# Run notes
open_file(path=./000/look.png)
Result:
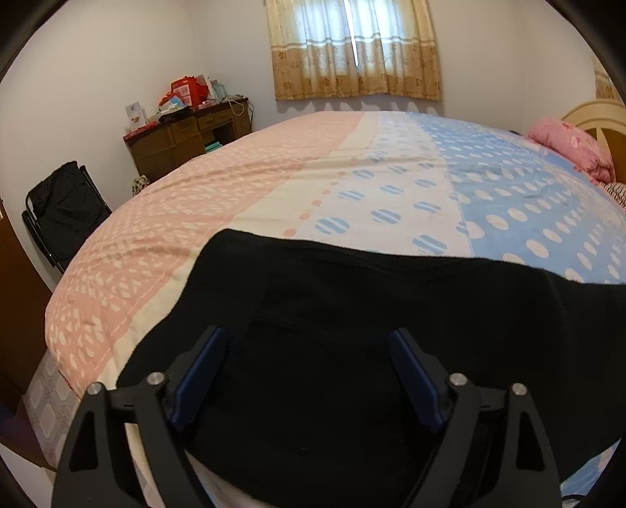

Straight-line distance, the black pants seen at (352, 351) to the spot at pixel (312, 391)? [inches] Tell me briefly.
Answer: The distance is about 1.1 inches.
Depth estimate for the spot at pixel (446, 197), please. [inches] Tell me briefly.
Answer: Roughly 9.6 inches from the viewpoint.
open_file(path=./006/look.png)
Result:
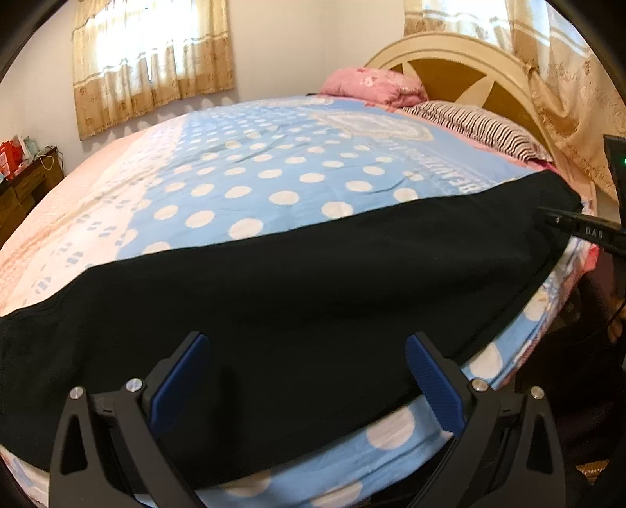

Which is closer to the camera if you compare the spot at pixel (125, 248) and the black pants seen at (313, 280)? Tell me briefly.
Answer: The black pants seen at (313, 280) is nearer the lens.
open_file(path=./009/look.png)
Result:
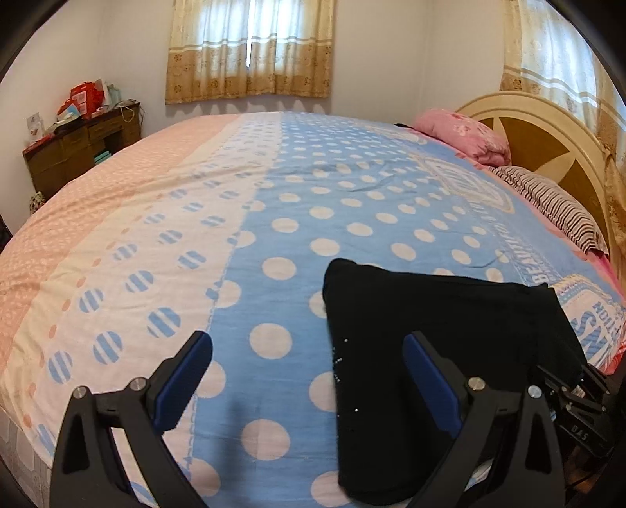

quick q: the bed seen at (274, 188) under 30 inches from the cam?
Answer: yes
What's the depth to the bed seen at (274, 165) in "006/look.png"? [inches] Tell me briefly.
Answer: That's 12.3 inches.
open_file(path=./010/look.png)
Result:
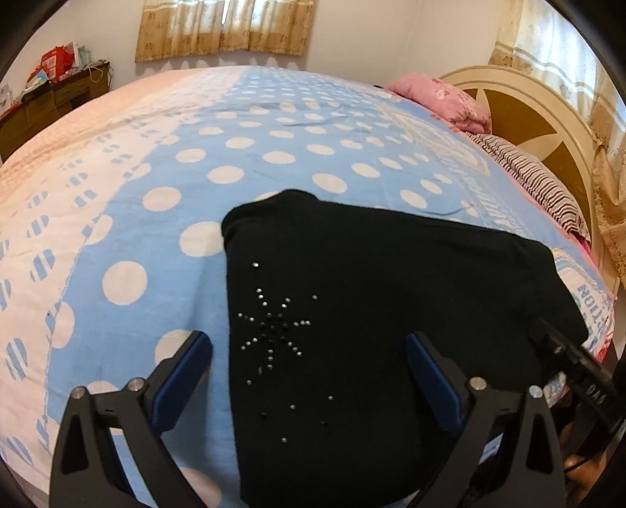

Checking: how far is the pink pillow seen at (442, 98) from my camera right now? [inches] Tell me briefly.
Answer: About 30.9 inches.
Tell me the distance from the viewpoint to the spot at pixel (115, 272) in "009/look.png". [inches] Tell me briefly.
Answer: That's 7.3 inches.
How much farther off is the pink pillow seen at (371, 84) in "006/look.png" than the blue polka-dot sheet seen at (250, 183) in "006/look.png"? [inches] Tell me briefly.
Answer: About 24.9 inches further away.
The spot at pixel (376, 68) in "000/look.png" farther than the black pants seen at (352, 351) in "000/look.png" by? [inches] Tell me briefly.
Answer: 52.8 inches.
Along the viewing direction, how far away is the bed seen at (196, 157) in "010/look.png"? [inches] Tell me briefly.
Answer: About 7.7 inches.
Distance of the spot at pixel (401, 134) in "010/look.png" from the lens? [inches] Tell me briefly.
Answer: Depth: 14.9 inches.
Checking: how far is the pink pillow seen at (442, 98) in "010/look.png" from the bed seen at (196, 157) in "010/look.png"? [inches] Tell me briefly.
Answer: Roughly 46.5 inches in a straight line.
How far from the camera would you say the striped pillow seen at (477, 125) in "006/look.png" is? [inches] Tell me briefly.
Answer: Roughly 22.5 inches from the viewpoint.
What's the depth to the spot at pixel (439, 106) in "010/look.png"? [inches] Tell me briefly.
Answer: The spot at pixel (439, 106) in "010/look.png" sits about 31.3 inches away.
